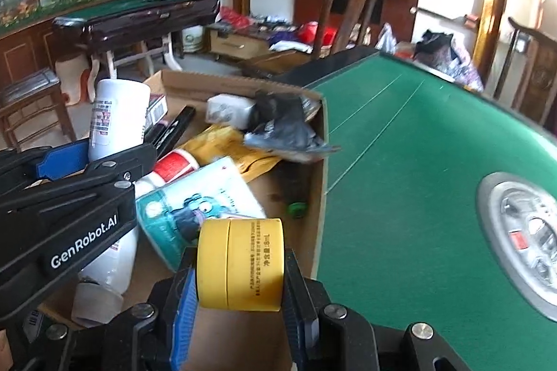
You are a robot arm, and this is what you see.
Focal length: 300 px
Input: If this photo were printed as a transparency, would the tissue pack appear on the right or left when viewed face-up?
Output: left
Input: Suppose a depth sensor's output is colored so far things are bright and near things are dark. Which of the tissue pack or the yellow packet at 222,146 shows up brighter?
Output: the yellow packet
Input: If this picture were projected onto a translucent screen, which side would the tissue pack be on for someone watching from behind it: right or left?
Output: right
